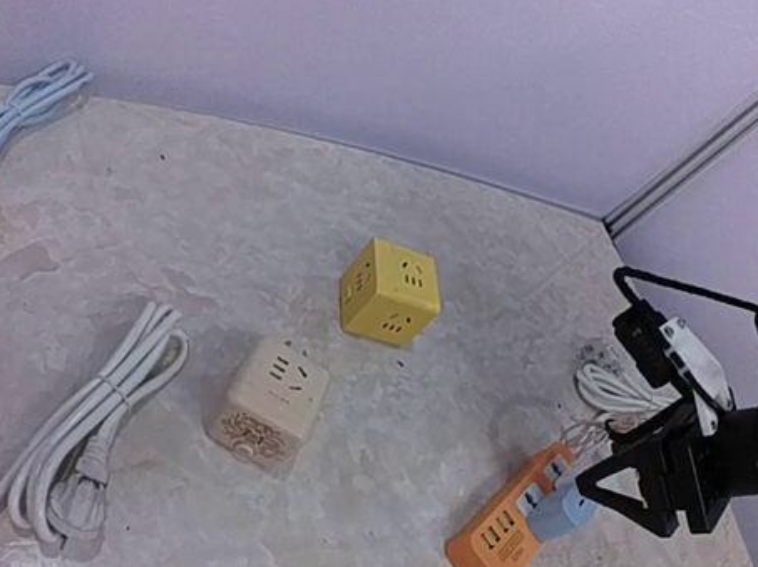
In which direction, rightward or leftward from the camera, would a sideways sweep of the white plug at x=263, y=417 bring it into contact with the orange power strip at x=494, y=547? -> rightward
Would a block dropped immediately to the image-right of the orange power strip at x=494, y=547 crowd the space between the orange power strip at x=494, y=547 and the white plug at x=263, y=417? -> no
